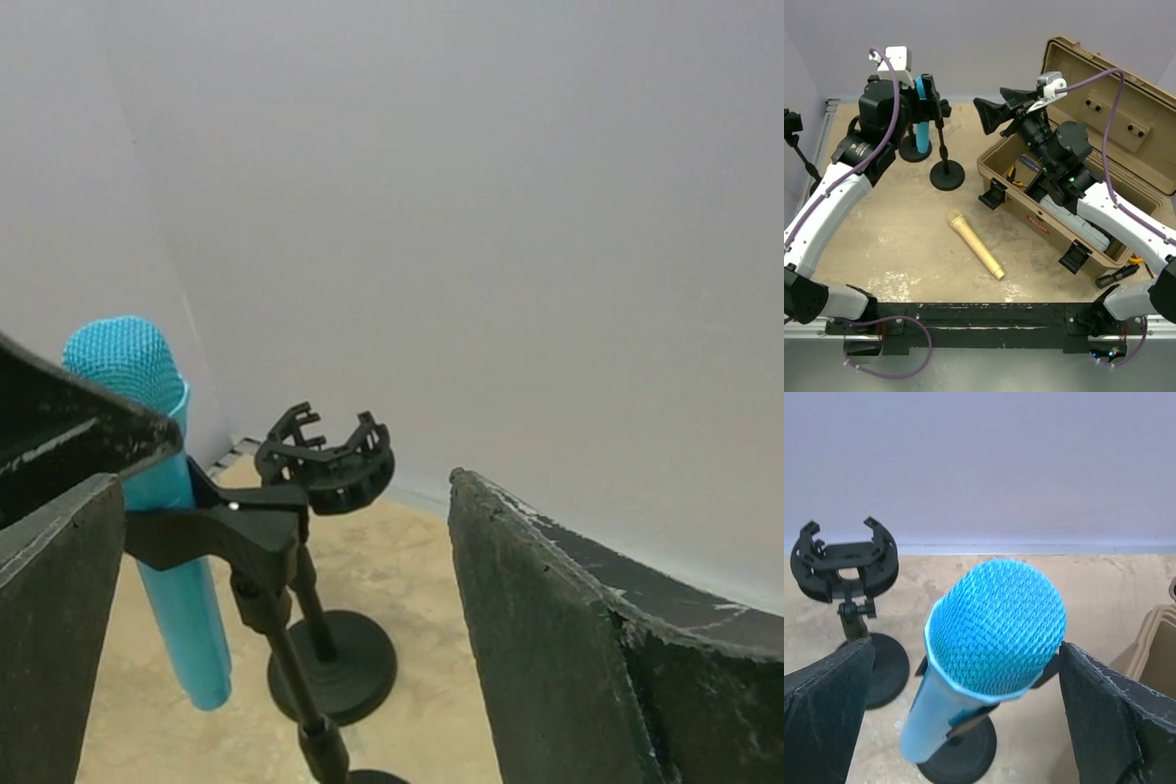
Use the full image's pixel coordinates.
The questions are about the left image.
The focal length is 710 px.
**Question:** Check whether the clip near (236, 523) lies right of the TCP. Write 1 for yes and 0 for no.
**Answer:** 0

